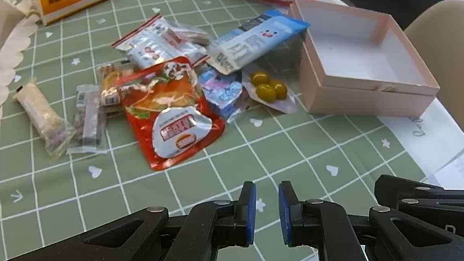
I'm wondering whether the red snack pouch is less wide than 2 inches.
Answer: no
